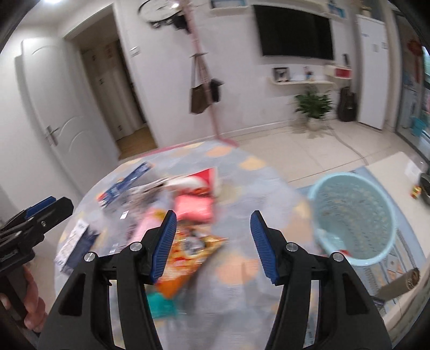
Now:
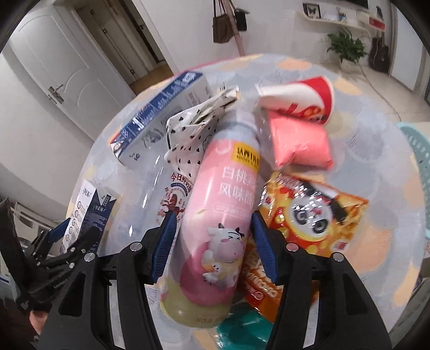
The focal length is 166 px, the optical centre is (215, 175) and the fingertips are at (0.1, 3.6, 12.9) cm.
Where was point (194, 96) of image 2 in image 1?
[145, 179]
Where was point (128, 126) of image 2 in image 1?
[110, 193]
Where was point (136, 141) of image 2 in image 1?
[114, 201]
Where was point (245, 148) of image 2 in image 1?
[162, 212]
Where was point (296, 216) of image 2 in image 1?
[183, 246]
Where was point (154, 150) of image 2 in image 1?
[123, 208]
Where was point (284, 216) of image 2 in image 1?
[178, 246]
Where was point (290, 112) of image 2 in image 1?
[187, 192]
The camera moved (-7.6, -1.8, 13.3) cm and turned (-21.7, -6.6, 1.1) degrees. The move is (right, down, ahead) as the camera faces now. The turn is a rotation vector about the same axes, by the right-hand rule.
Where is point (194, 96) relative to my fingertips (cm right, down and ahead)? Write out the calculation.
In image 1: (145, 179)
Lens distortion: too large to triangulate
Estimated depth: about 16.9 cm
Right of the camera: about -2.3 cm
Down from the camera: about -8.8 cm
Offset = (right, down, depth) - fingertips = (-2.3, -8.8, 16.9) - (0.1, 3.6, 12.9) = (-2.4, -12.4, 4.0) cm
Between the fingers? no
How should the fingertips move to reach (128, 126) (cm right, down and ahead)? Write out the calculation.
In image 1: (110, 193)
Lens distortion: too large to triangulate
Estimated depth: about 16.2 cm
Right of the camera: about -9.6 cm
Down from the camera: about -5.4 cm
Offset = (right, down, depth) - fingertips = (-9.6, -5.4, 16.2) - (0.1, 3.6, 12.9) = (-9.7, -9.0, 3.3) cm
Between the fingers? no
